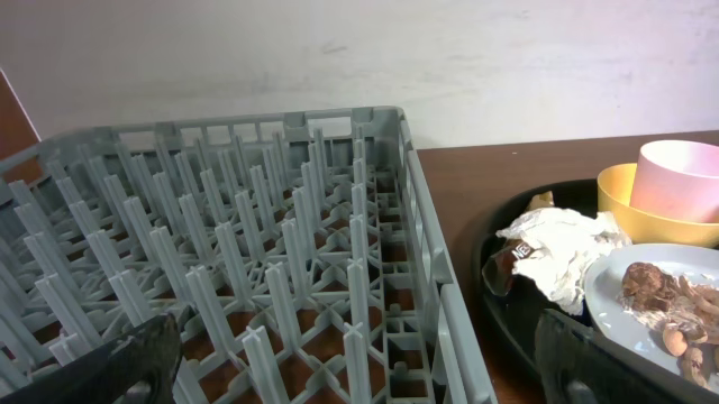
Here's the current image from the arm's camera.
[request] If each half of the frame held a separate inventory, which half's inventory, right or left, would be missing the bowl at x=675, y=191?
[reply] left
[request] Which side of the image centre is crowded by the bowl at x=675, y=191, right or left?
[reply] right
